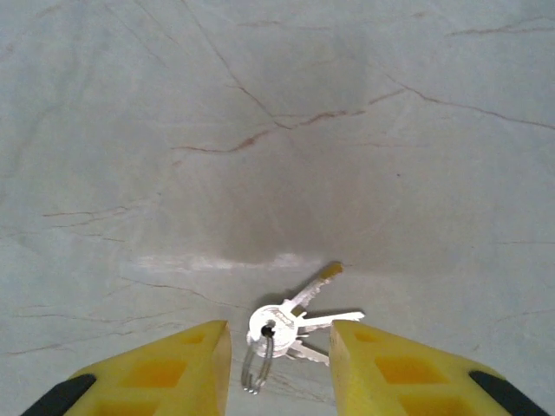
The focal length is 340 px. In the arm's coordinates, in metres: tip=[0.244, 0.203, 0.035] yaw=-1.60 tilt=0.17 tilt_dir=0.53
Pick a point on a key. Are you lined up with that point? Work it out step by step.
Key: at (299, 350)
Going straight down, the gripper lands at: (285, 289)
Error right in the picture ≈ 0.005 m
Error up in the picture ≈ -0.026 m
Picture right, in the arm's axes = (cos(yaw), sin(yaw)) = (cos(-1.60), sin(-1.60)) = (-0.029, -1.000)
Picture up, in the arm's axes = (-sin(yaw), cos(yaw)) = (1.000, -0.029)
Move = error right × picture right + error up × picture up = 0.005 × (-0.029, -1.000) + (-0.026) × (1.000, -0.029) = (-0.026, -0.004) m
Goal = tip + move = (0.244, 0.203) + (-0.026, -0.004) = (0.218, 0.199) m
Length of the move = √((-0.026)² + (-0.004)²) = 0.026 m
Lined up (within 0.02 m)? 0.026 ≥ 0.02, so no
